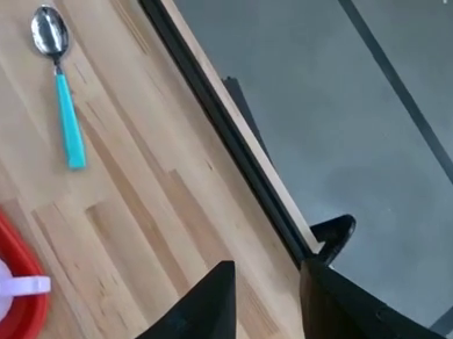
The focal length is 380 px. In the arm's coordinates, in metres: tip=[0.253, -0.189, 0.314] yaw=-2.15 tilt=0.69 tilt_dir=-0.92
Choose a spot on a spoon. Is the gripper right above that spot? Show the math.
Spoon: at (59, 94)
Spot straight below the gripper: (161, 308)
Error right in the picture ≈ -0.126 m
Error up in the picture ≈ 0.226 m
Picture right, in the arm's axes = (cos(yaw), sin(yaw)) = (cos(-2.15), sin(-2.15)) = (-0.547, -0.837)
Picture up, in the arm's axes = (-sin(yaw), cos(yaw)) = (0.837, -0.547)
Move = error right × picture right + error up × picture up = -0.126 × (-0.547, -0.837) + 0.226 × (0.837, -0.547) = (0.258, -0.018) m
Target = tip + move = (0.253, -0.189) + (0.258, -0.018) = (0.511, -0.207) m
Distance to move = √(0.258² + (-0.018)²) = 0.259 m
Lined up (within 0.02 m)? 0.259 ≥ 0.02, so no
